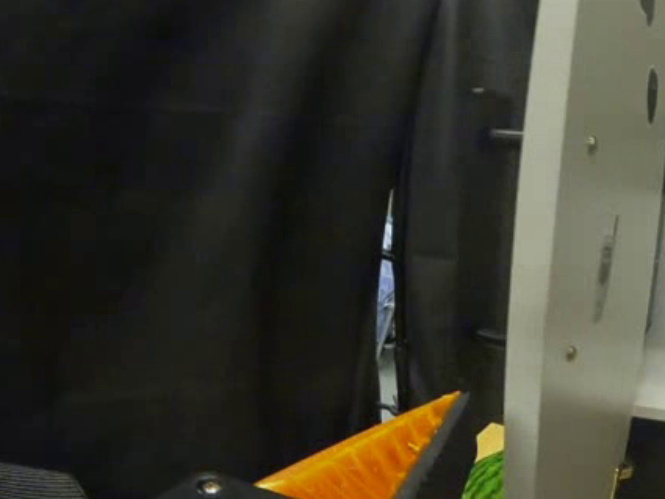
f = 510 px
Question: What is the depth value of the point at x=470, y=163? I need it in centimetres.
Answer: ~75 cm.

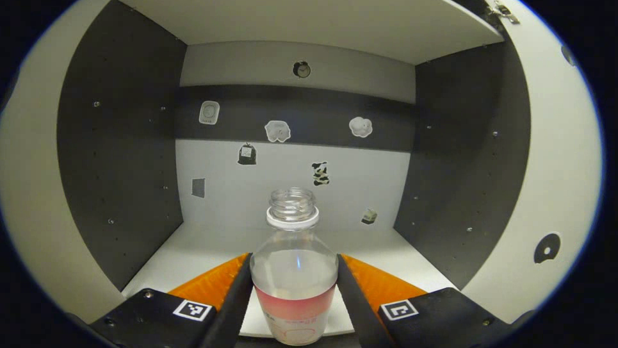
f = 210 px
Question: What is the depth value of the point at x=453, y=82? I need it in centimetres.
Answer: ~24 cm.

